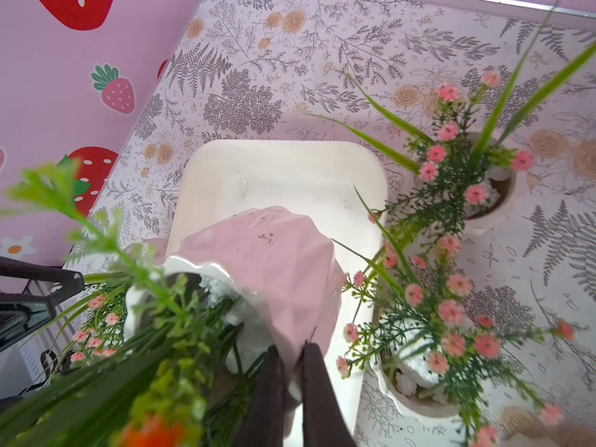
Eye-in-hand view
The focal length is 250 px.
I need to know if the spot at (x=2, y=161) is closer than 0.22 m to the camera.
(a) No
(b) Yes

a

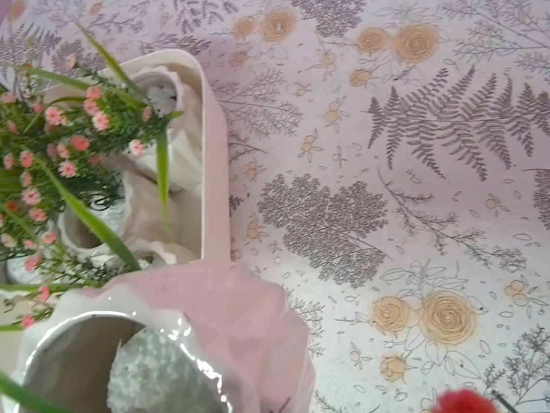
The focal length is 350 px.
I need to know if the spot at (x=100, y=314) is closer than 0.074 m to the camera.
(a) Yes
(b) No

b

